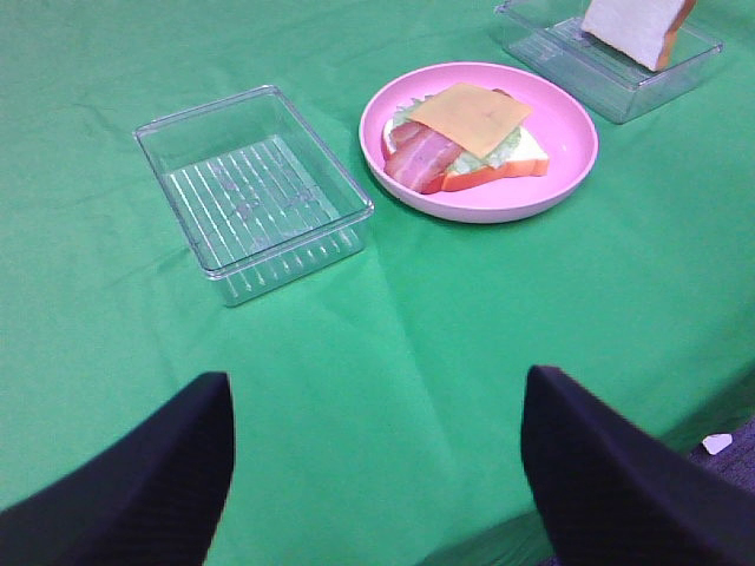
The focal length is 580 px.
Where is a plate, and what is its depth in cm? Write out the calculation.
Pixel: (559, 123)
Opposite edges: (360, 142), (597, 142)
Size in pixels = 597 - 360 = 237 px
True size ~ 20.8 cm
Depth = focal length * true size / size in pixels = 580 * 20.8 / 237 = 50.9 cm
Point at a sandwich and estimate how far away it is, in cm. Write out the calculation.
Pixel: (460, 138)
Opposite edges: (382, 150), (522, 125)
Size in pixels = sqrt((522 - 382)**2 + (150 - 125)**2) = 142 px
True size ~ 12.8 cm
Depth = focal length * true size / size in pixels = 580 * 12.8 / 142 = 52.3 cm
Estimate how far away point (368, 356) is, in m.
0.408
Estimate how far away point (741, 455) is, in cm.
109.2
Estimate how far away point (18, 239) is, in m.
0.483
